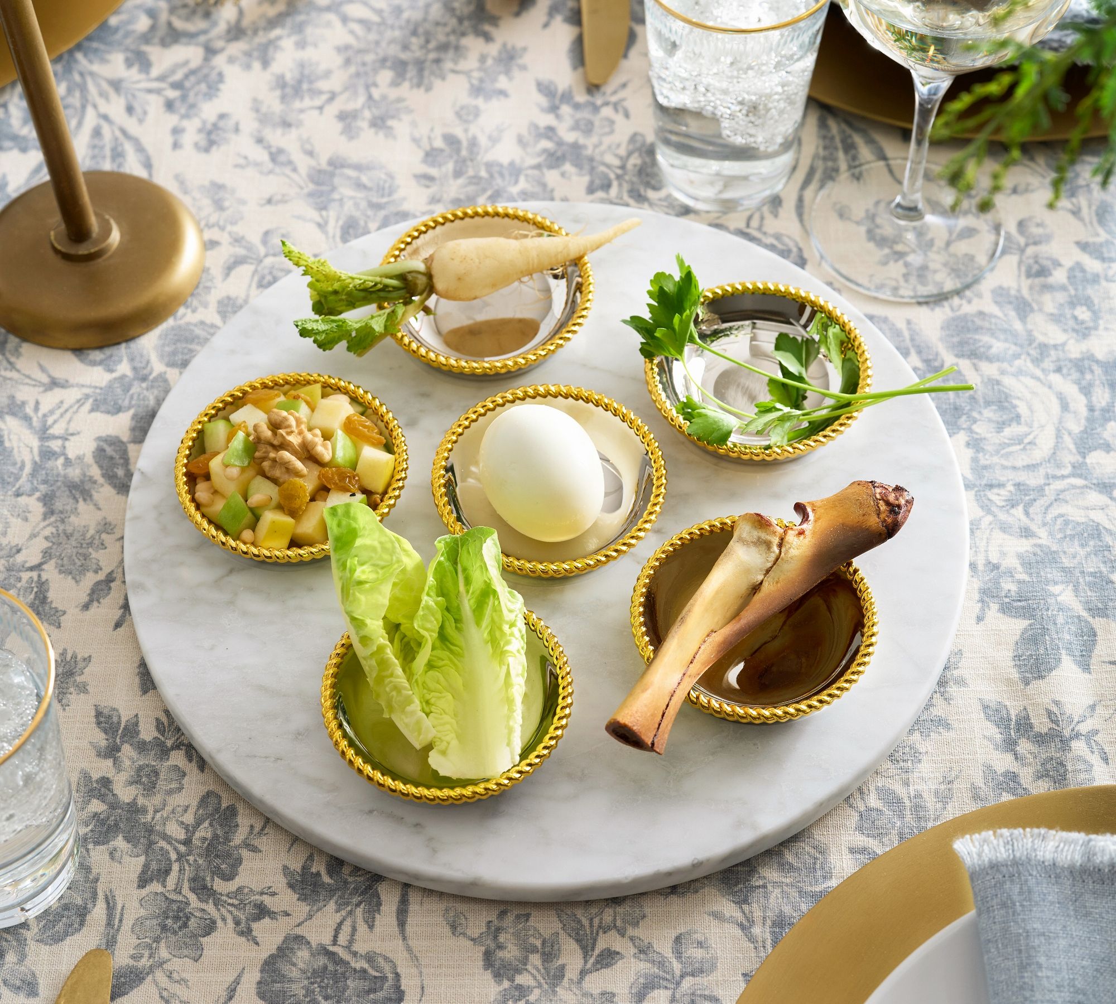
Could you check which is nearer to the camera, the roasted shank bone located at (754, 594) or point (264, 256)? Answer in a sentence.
Checking the roasted shank bone located at (754, 594) against point (264, 256), the one with less depth is the roasted shank bone located at (754, 594).
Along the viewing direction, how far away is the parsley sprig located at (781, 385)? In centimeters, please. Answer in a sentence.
The camera sees the parsley sprig located at (781, 385) at a depth of 70.4 centimetres.
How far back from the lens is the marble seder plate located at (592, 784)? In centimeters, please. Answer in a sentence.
The distance between the camera and the marble seder plate located at (592, 784) comes out to 61.9 centimetres.
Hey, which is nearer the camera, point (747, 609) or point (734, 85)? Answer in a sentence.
Point (747, 609) and point (734, 85) differ in depth, and the closer of them is point (747, 609).
